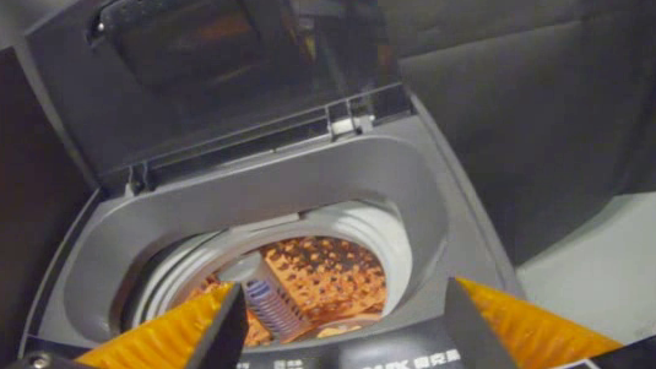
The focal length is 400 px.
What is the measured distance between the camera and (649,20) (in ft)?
1.612

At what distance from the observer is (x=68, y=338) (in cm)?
23.2

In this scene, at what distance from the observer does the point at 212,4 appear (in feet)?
0.977

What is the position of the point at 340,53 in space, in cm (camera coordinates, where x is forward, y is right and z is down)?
(33.1, 1.0, -13.0)

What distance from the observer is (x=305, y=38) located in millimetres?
322

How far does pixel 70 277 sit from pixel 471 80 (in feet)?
1.928

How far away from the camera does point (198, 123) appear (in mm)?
375

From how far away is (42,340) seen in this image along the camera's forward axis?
235 millimetres

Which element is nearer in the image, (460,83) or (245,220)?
(245,220)

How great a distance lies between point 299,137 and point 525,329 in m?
0.286

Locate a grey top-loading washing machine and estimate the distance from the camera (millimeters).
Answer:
[412, 188], 298 millimeters

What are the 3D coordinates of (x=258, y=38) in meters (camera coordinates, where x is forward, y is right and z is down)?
(0.321, -0.062, -0.142)

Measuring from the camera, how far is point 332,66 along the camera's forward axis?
0.339 meters

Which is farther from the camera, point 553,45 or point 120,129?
point 553,45

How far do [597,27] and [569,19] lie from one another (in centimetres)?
6.6

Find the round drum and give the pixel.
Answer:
(313, 273)

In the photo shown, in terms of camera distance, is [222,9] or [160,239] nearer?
[222,9]

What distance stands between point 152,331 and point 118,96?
0.326m

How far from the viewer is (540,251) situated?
843 millimetres
